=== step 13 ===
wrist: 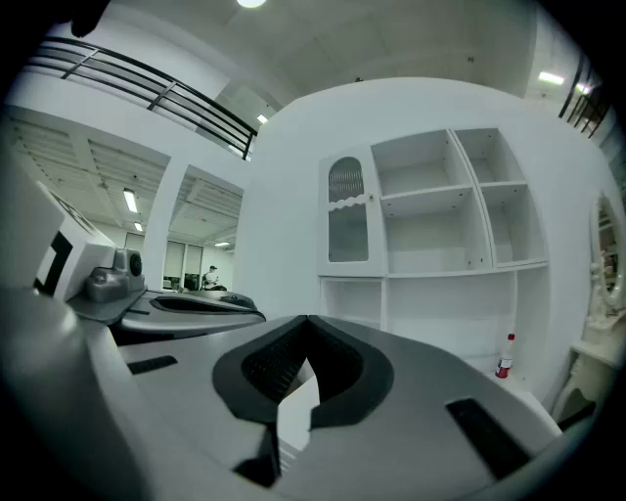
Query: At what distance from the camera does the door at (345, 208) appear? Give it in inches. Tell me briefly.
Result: I'd estimate 25.5 inches.
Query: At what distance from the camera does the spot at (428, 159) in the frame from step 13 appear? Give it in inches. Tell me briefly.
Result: About 24.7 inches from the camera.
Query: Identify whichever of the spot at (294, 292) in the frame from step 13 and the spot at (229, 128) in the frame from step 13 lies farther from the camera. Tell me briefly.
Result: The spot at (229, 128) in the frame from step 13 lies farther out.
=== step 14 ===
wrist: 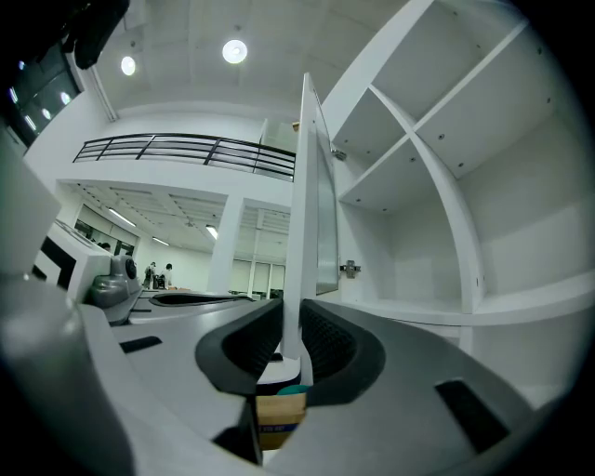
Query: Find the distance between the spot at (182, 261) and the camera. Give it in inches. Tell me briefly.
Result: Close to 173.0 inches.
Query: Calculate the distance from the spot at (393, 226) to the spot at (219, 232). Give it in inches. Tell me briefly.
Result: Close to 68.0 inches.
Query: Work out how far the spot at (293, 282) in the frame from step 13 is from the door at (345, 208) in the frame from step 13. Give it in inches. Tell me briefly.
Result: roughly 25.9 inches
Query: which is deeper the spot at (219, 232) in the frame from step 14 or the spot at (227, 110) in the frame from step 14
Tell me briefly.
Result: It's the spot at (227, 110) in the frame from step 14.
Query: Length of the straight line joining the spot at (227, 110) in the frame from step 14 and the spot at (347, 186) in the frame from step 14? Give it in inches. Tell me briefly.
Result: Around 161.1 inches, point to point.
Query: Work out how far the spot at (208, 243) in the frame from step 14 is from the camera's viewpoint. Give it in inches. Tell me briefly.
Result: Close to 171.9 inches.
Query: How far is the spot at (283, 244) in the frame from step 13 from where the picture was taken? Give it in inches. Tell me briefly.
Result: 47.0 inches.
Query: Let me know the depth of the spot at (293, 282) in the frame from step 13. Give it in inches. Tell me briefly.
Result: The spot at (293, 282) in the frame from step 13 sits about 41.8 inches away.
